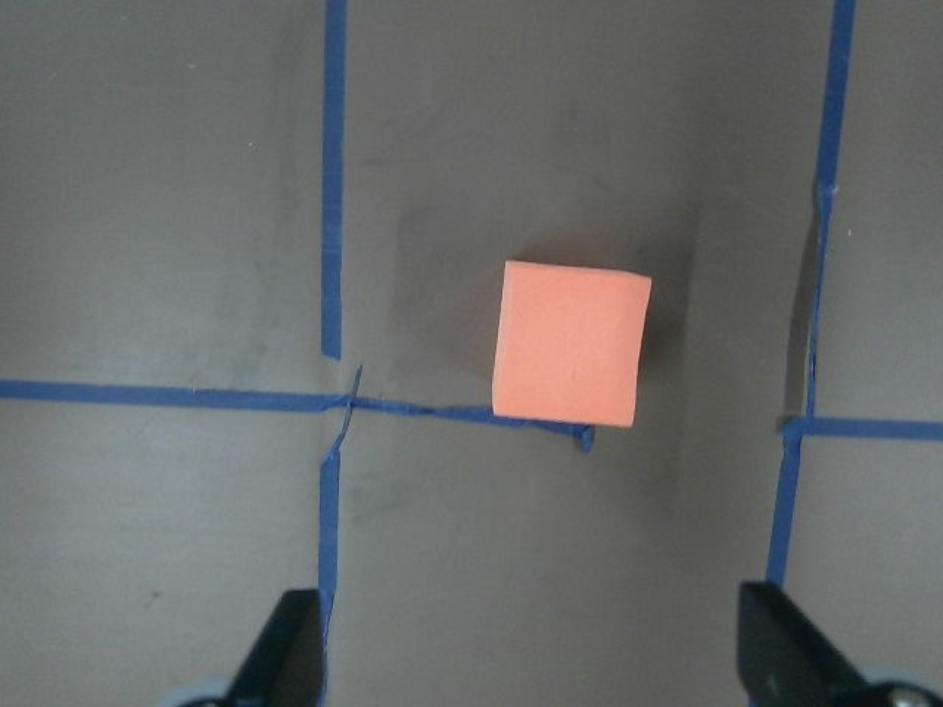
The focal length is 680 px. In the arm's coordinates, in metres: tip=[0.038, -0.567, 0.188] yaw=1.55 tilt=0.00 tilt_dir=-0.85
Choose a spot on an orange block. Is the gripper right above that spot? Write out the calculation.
Orange block: pixel (570, 327)
Where the gripper would land: (501, 429)
Error right in the image ≈ 0.028 m
Error up in the image ≈ 0.056 m
Image right, in the arm's axes = (cos(yaw), sin(yaw)) = (cos(1.55), sin(1.55)) = (0.021, 1.000)
Image up, in the arm's axes = (-sin(yaw), cos(yaw)) = (-1.000, 0.021)
Move = error right × image right + error up × image up = 0.028 × (0.021, 1.000) + 0.056 × (-1.000, 0.021) = (-0.055, 0.029) m
Goal = tip + move = (0.038, -0.567) + (-0.055, 0.029) = (-0.017, -0.538) m
Length of the move = √((-0.055)² + 0.029²) = 0.062 m
Lined up (within 0.02 m)? 0.062 ≥ 0.02, so no
